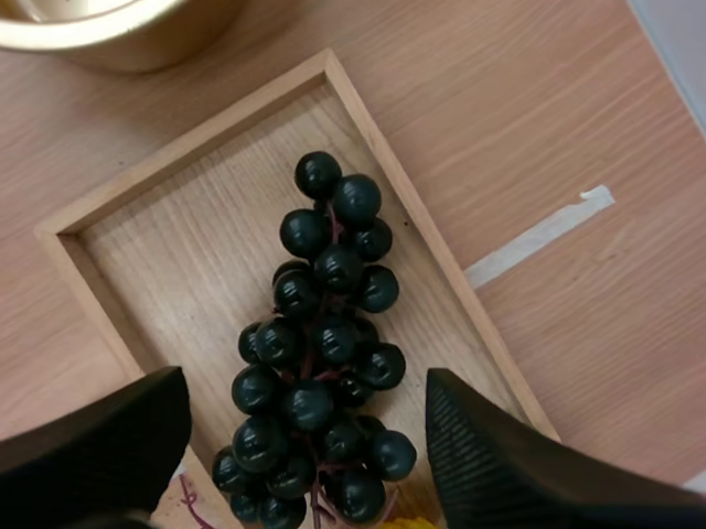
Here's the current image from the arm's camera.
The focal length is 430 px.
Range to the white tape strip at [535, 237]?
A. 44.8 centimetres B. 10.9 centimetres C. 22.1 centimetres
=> C.
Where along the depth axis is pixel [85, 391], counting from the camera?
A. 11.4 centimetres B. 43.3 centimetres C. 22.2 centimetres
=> C.
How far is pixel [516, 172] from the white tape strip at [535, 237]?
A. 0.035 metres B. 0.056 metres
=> A.
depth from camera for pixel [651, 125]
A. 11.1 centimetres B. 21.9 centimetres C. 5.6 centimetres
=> B.
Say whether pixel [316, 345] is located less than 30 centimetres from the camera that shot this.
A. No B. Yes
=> B.
